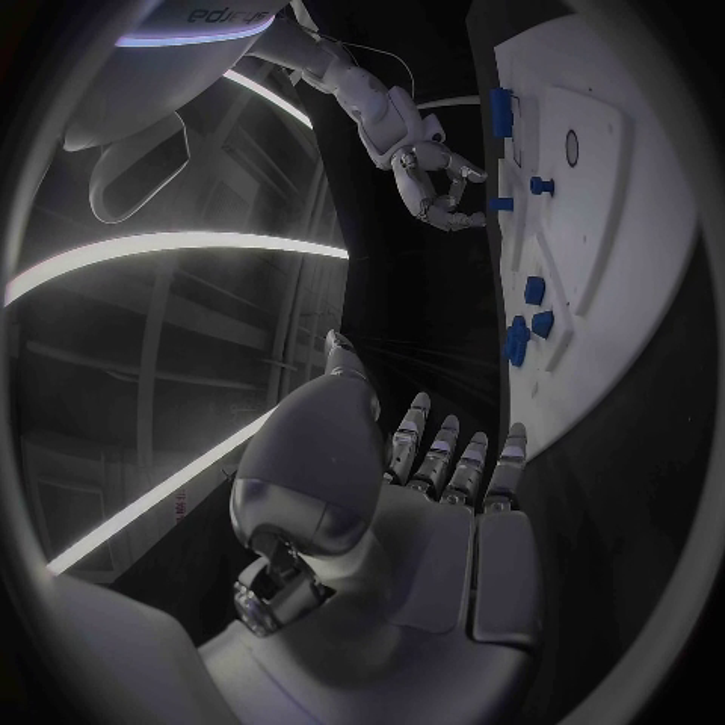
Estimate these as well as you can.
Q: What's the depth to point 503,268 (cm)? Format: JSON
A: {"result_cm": 35.2}
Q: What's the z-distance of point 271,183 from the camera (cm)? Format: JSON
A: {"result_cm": 222.2}
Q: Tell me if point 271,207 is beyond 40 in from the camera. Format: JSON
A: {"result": true}
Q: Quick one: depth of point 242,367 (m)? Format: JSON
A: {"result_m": 2.271}
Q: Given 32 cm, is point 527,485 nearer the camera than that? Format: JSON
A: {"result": true}
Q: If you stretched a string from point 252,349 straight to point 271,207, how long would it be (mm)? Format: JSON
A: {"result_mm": 1524}
